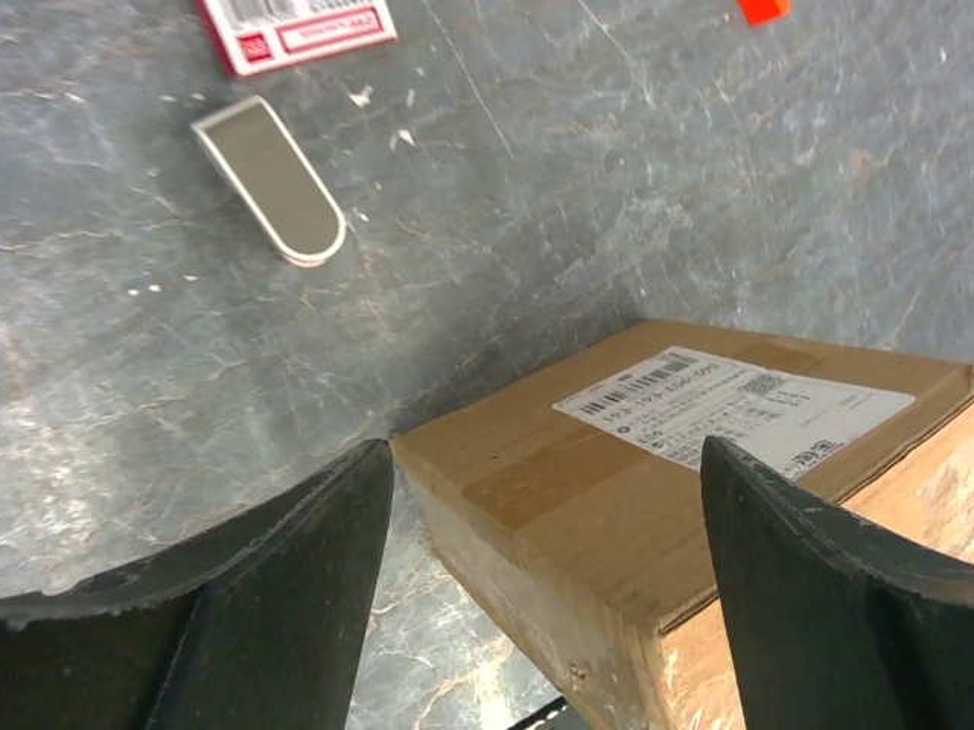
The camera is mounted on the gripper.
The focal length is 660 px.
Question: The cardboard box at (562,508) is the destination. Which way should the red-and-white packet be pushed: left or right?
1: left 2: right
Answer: 2: right

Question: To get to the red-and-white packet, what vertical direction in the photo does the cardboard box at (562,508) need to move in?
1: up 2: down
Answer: 1: up

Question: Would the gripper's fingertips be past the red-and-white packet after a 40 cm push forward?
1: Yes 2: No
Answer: 1: Yes

